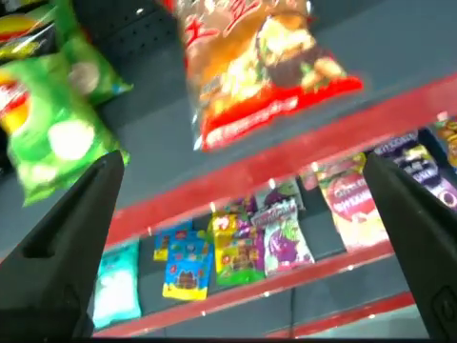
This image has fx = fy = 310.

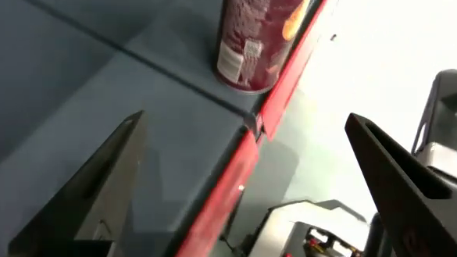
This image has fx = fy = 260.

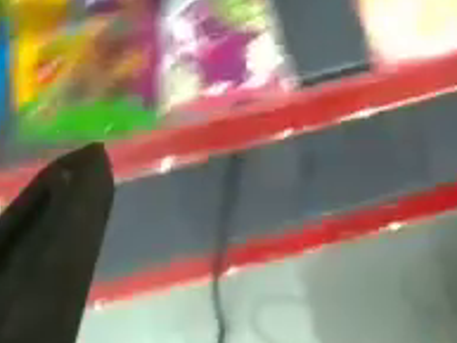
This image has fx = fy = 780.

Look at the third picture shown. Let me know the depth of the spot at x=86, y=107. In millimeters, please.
616
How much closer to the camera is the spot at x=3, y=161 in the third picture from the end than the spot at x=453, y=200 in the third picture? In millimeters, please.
530
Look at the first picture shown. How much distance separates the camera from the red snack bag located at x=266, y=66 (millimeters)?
310
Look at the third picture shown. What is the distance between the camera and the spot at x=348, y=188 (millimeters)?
984
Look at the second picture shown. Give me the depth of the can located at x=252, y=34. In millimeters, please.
185
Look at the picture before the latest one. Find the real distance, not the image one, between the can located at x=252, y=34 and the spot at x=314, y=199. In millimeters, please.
1143
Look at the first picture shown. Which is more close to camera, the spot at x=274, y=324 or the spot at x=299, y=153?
spot at x=299, y=153
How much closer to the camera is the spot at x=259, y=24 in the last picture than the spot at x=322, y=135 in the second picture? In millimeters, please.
760
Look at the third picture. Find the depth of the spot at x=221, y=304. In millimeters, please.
1070
